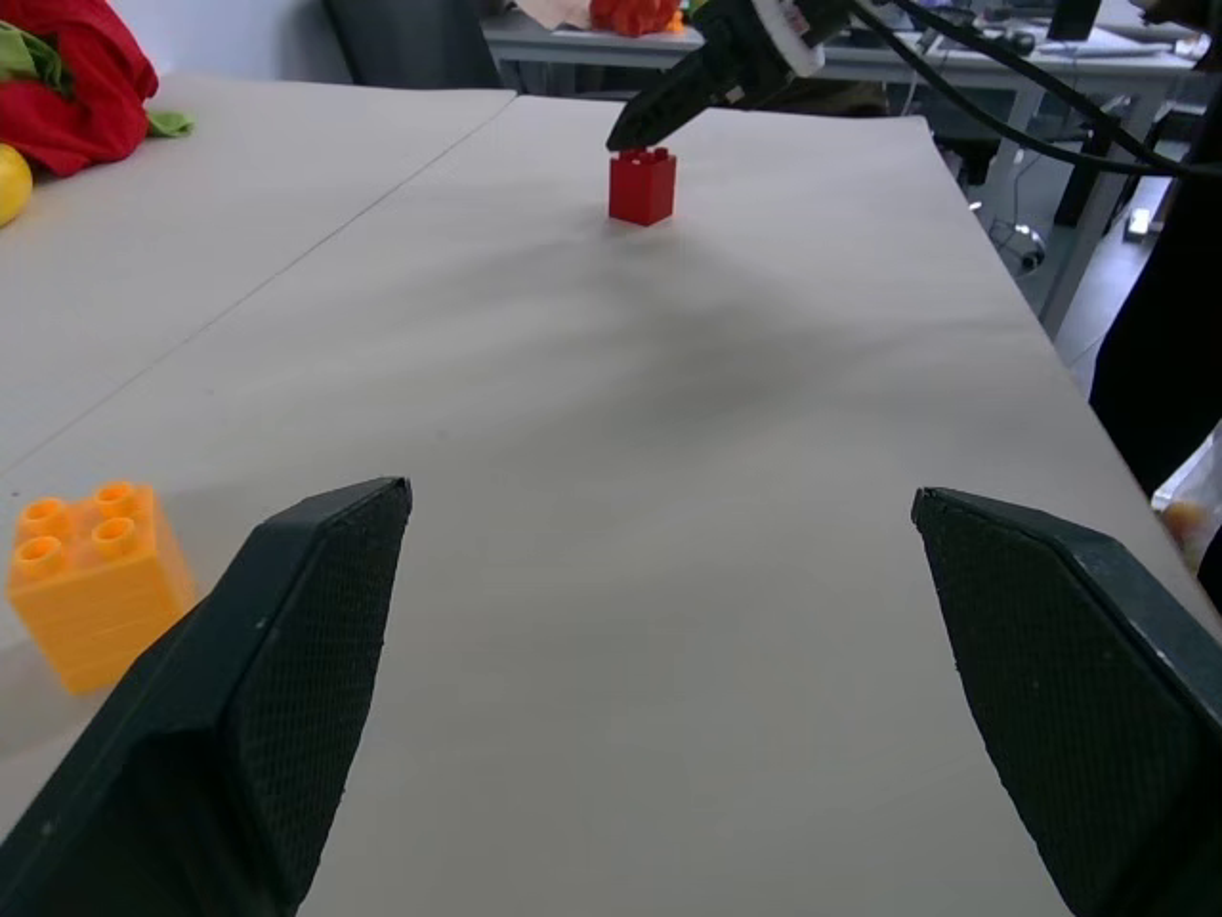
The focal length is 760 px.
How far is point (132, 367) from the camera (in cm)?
34.1
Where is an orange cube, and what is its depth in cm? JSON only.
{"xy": [100, 577], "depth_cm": 18.0}
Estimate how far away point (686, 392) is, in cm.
32.2
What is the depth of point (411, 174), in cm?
57.8
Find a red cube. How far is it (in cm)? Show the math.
Pixel: (642, 172)
Edge pixels: (643, 149), (643, 224)
Size in the image = 224 - 149 = 75 px
True size ≈ 4.4 cm
Distance from the camera = focal length * true size / size in the image = 760 * 4.4 / 75 = 44.6 cm
